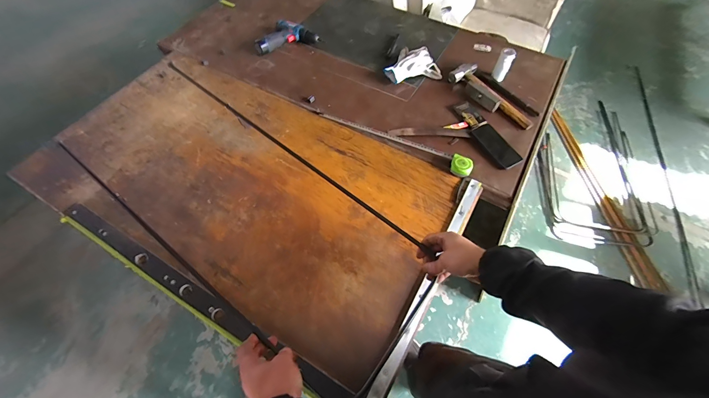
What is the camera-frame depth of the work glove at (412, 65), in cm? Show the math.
Edges: (383, 71), (437, 65)
Physical span parallel to the image plane ~ 19.0 cm
Span in pixels = sqrt((437 - 383)**2 + (71 - 65)**2) = 54 px
Focal length ~ 310 px
Depth = focal length * physical span / span in pixels = 310 * 19.0 / 54 = 109.1 cm
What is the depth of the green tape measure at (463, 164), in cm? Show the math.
Edges: (450, 162), (472, 170)
Physical span parallel to the image plane ~ 6.5 cm
Span in pixels = sqrt((472 - 450)**2 + (170 - 162)**2) = 23 px
Depth = focal length * physical span / span in pixels = 310 * 6.5 / 23 = 87.6 cm
